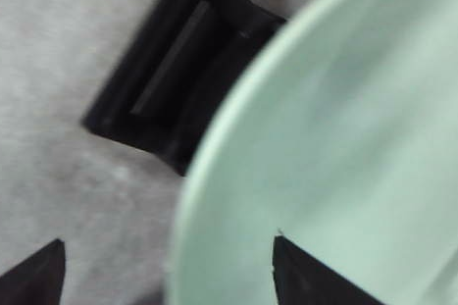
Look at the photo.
At which pixel can you see a green plate, and how far away, in cm?
(334, 159), 16.0 cm
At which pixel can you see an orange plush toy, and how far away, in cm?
I'd need a view that shows the orange plush toy, and this one doesn't.
